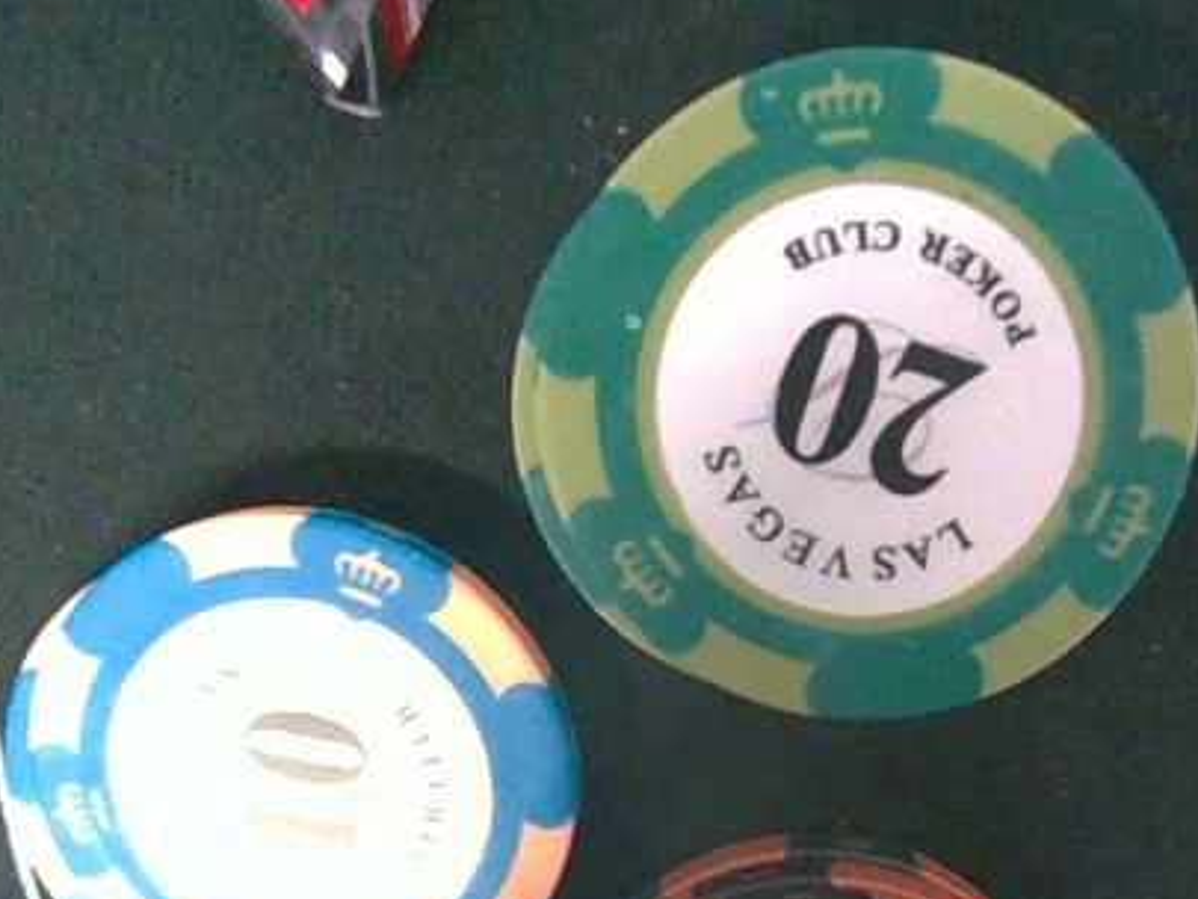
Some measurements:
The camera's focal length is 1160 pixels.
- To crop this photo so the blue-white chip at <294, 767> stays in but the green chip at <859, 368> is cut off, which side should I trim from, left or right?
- right
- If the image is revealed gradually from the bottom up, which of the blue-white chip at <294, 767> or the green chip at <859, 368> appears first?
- the blue-white chip
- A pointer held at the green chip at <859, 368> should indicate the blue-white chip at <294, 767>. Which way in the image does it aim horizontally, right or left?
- left
